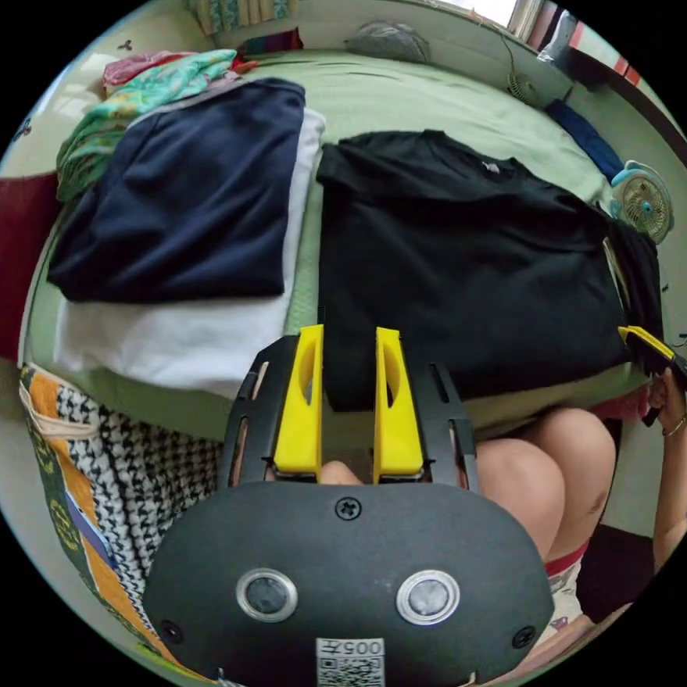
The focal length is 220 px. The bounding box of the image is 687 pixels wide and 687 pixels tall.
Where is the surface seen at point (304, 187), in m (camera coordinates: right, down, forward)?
(-0.044, -0.168, 0.201)

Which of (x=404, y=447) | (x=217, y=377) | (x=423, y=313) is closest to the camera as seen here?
(x=404, y=447)

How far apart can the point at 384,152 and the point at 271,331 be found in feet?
0.912

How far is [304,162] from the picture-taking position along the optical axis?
7.62 inches

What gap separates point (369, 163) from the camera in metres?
0.209

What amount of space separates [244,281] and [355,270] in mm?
104

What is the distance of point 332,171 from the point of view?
0.661 ft

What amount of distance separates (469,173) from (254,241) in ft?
1.066

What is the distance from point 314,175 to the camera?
0.721ft

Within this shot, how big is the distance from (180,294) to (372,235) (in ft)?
0.637

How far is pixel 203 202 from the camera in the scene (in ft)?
0.532

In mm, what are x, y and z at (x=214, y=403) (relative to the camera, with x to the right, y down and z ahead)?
(-132, 61, 197)

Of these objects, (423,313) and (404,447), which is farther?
(423,313)

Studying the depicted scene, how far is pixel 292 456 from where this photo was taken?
0.214 ft

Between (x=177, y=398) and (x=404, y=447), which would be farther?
(x=177, y=398)

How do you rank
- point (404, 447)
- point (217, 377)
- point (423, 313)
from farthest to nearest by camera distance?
point (423, 313)
point (217, 377)
point (404, 447)

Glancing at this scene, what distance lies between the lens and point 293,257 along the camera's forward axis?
20.5 centimetres

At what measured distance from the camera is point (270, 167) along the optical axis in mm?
167

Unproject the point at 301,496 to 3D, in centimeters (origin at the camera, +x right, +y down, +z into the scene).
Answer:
(-1.2, 4.1, 5.0)

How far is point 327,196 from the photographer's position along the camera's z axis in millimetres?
209

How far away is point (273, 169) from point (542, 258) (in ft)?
1.163

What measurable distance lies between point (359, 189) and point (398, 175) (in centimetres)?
5.5
